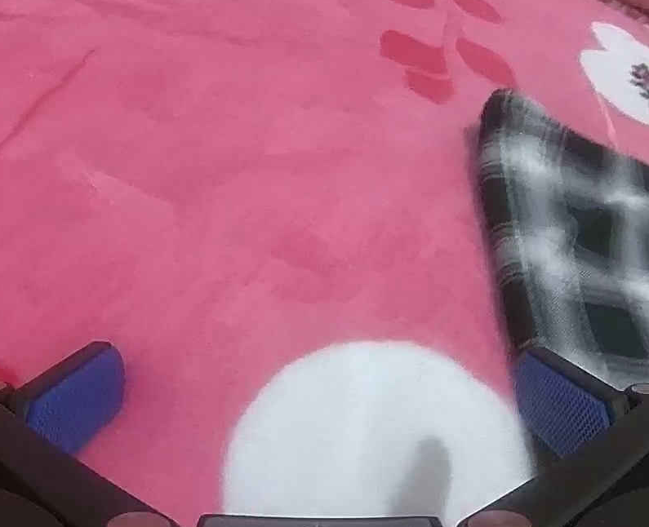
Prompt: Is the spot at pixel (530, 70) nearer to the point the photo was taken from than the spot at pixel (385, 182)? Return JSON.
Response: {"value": false}

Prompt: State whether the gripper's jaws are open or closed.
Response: The gripper's jaws are open.

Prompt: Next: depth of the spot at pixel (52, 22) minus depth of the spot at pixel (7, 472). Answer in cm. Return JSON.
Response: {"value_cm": 15.5}

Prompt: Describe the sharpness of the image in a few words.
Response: Soft and slightly blurry.

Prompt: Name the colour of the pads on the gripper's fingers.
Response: The pads on the gripper's fingers are blue.

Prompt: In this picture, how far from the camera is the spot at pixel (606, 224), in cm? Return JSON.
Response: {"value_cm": 26.7}

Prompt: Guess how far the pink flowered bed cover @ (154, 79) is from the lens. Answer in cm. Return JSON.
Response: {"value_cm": 23.1}

